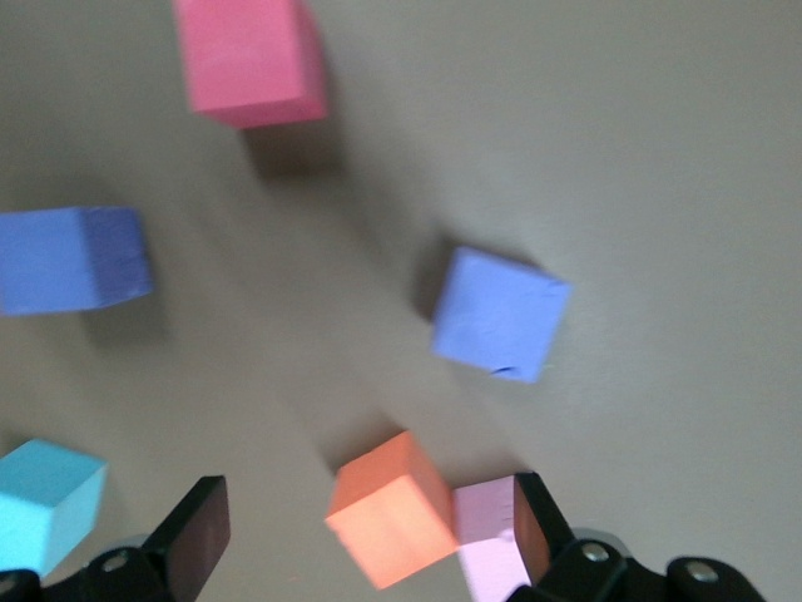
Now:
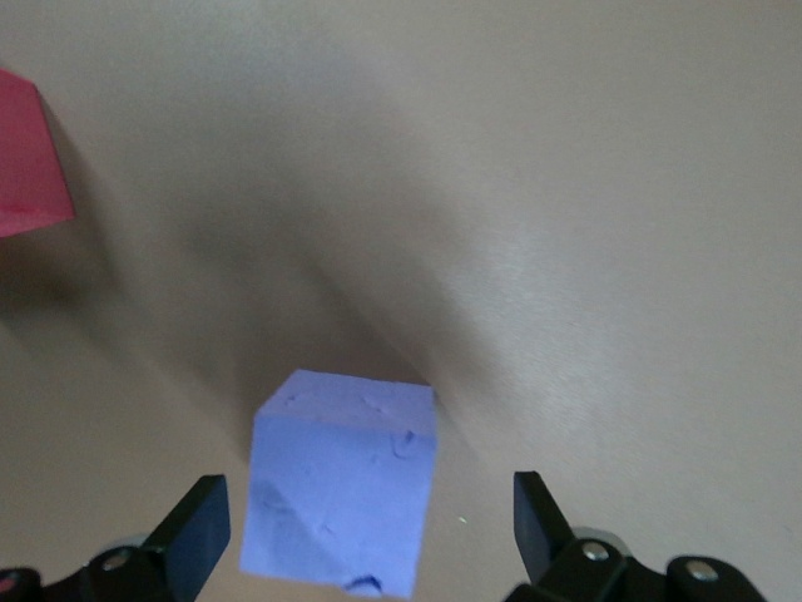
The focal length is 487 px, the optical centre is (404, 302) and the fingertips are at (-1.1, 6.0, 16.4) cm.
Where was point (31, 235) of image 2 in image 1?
[300, 125]
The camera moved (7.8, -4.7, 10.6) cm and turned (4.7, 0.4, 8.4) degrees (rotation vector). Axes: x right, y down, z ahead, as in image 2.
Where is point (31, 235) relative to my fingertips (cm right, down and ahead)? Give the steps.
Same point in image 1: (300, 125)
Lens distortion: small
With the camera's turn undone = (300, 125) rotated by (-4.7, -0.4, -8.4) degrees = (278, 185)
Parallax in x = 278 - 31 = 247 px
Pixels from centre = 278 - 404 = -126 px
Depth = (focal length * move right - pixels from centre * move ahead) / parallax = (487 * 7.8 - (-126) * 10.6) / 247 = (3798.6 - (-1335.6)) / 247 = 5134.2 / 247 = 20.8 cm
Right of the camera ~ -16.1 cm
Down from the camera ~ -2.9 cm
From the fingertips = (right, down, depth) - fingertips = (-16.1, -2.9, 20.8) - (-1.1, 6.0, 16.4) = (-15.0, -8.9, 4.4) cm
Between the fingers? no
